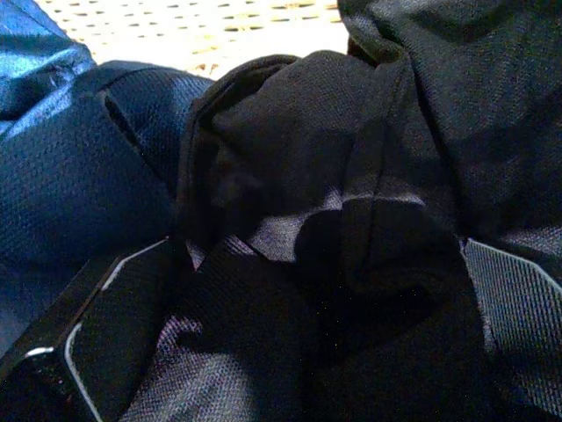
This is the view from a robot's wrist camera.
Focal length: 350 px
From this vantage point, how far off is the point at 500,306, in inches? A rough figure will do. It's 3 in away.
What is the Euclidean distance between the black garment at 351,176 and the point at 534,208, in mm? It comes to 49 mm.
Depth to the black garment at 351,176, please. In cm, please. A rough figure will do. Maybe 9 cm.
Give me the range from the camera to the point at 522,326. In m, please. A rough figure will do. Roughly 0.08 m.
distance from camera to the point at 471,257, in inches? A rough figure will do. The depth is 4 in.
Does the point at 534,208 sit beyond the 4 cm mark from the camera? yes
